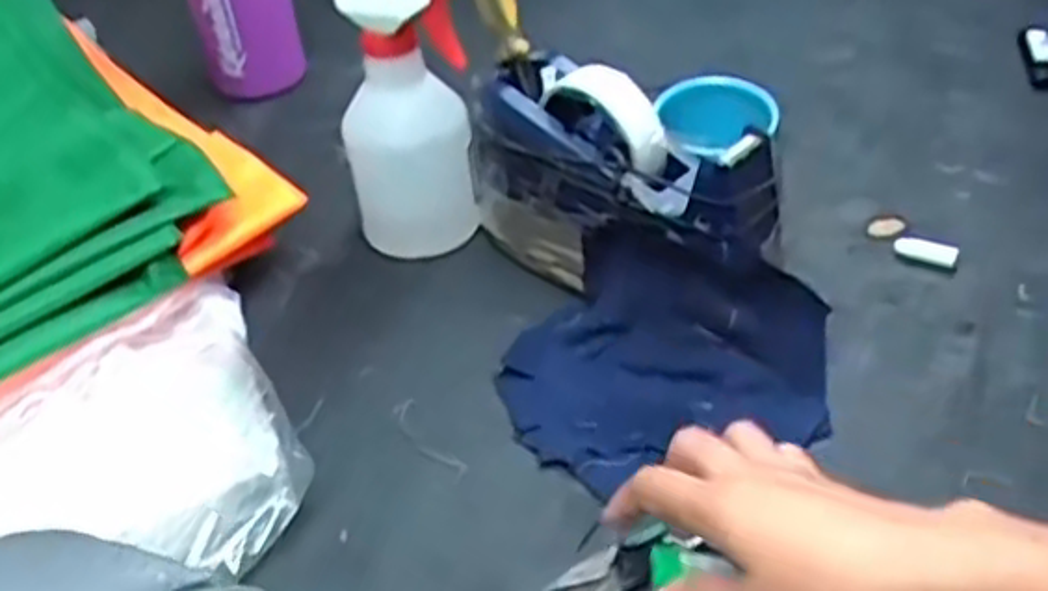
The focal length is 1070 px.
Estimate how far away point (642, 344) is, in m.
0.521
